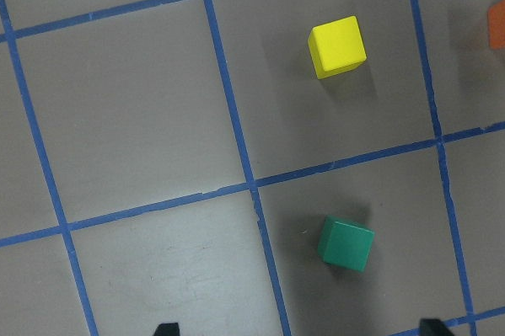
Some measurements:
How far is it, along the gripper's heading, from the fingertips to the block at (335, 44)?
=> 29 cm.
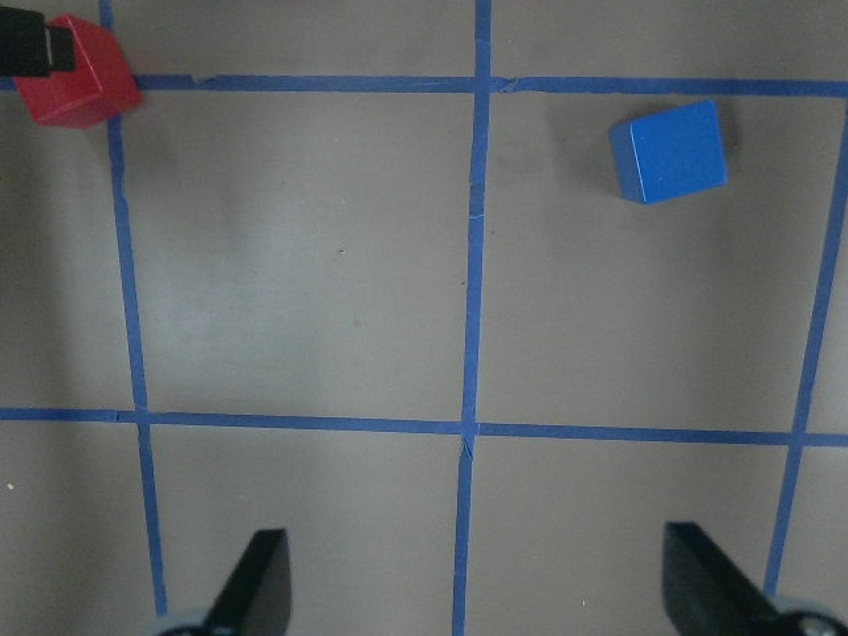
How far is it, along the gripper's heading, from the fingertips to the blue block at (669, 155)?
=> 21 cm.
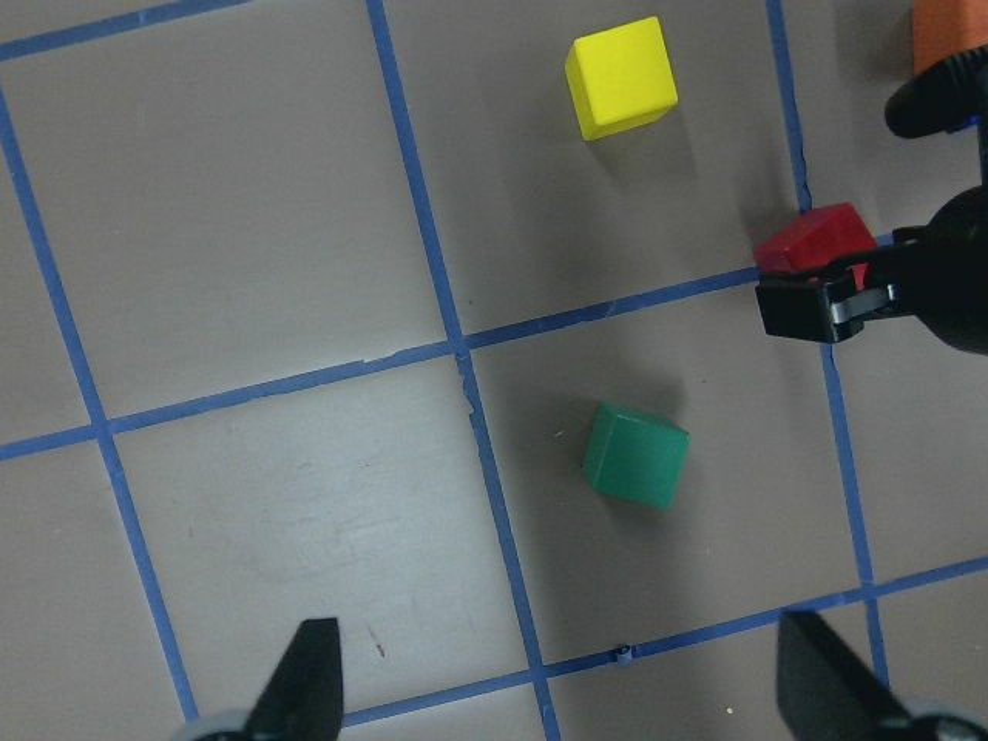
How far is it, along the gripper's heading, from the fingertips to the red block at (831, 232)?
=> 28 cm.
